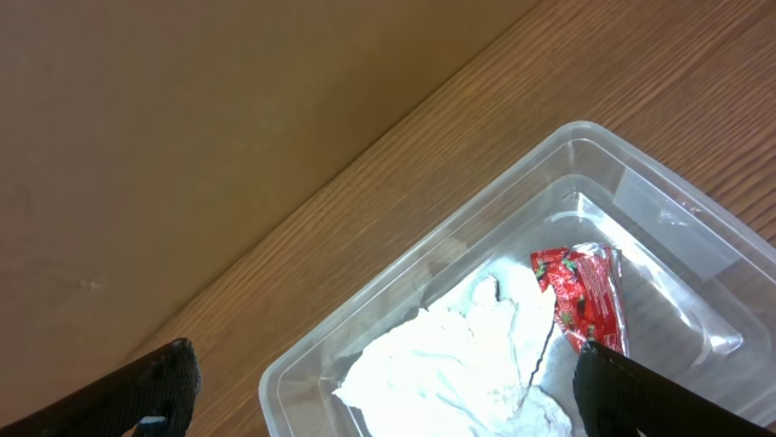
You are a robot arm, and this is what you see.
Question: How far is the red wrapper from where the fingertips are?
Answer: approximately 0.263 m

